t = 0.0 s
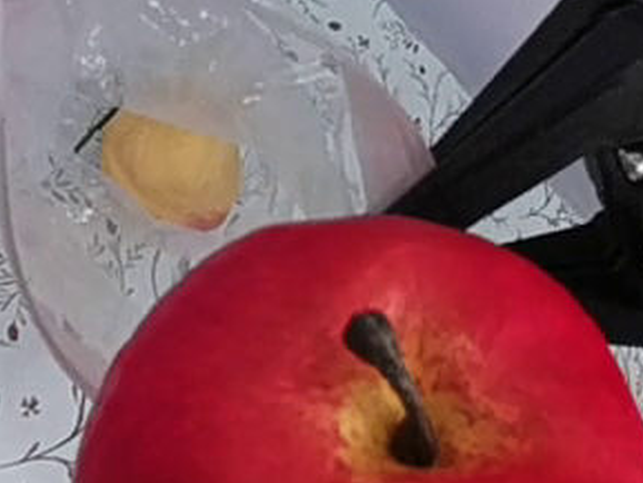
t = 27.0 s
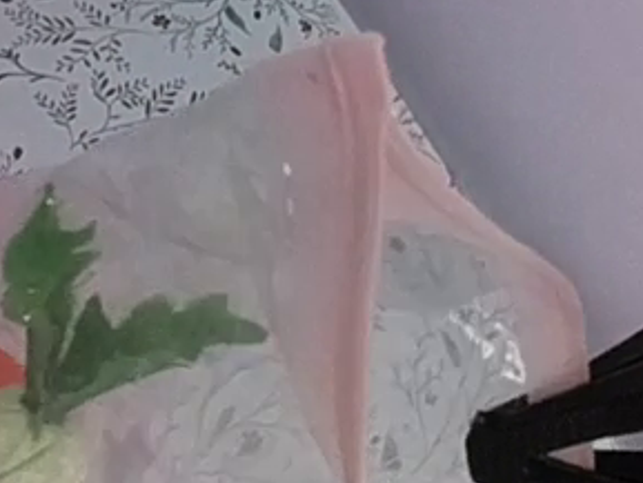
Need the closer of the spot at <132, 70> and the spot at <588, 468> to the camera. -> Pretty sure it's the spot at <588, 468>.
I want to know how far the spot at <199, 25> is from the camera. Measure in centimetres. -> Its depth is about 58.1 cm.
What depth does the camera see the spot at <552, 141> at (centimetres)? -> Roughly 64.4 cm.
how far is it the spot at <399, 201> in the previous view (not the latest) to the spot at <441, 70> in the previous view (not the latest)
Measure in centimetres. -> The distance is about 49.4 cm.
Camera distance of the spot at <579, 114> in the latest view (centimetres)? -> The depth is 61.7 cm.
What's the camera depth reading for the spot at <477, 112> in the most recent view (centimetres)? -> About 68.9 cm from the camera.
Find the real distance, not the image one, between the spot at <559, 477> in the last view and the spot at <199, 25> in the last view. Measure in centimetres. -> roughly 49.5 cm
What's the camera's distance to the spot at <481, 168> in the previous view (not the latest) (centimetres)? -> 12.8 cm from the camera.
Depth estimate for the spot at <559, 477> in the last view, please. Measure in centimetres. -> Roughly 16.9 cm from the viewpoint.
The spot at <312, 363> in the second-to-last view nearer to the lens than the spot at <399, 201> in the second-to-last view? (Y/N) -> Y
